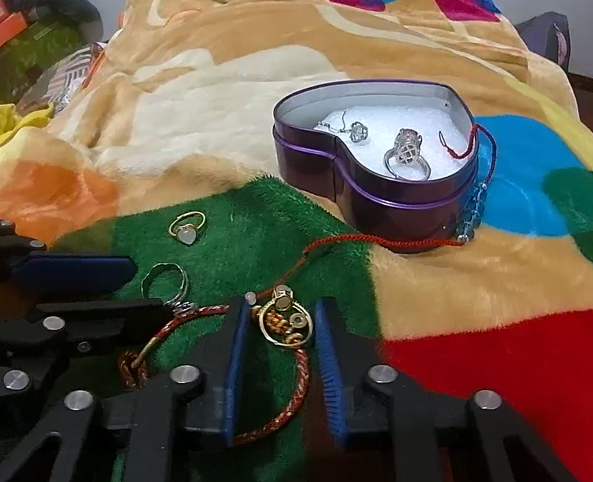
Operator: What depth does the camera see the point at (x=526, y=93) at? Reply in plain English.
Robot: The z-distance from the camera to the point at (x=526, y=93) is 20.2 centimetres.
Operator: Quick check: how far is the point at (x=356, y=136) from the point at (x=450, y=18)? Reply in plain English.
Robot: Going straight from the point at (x=356, y=136) to the point at (x=450, y=18) covers 51.5 centimetres.
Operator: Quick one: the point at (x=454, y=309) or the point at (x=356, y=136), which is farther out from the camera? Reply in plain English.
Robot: Given the point at (x=356, y=136) and the point at (x=454, y=309), the farther one from the lens is the point at (x=356, y=136).
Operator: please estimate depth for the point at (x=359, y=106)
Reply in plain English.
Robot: Seen from the camera, the point at (x=359, y=106) lies at a depth of 18.6 centimetres.
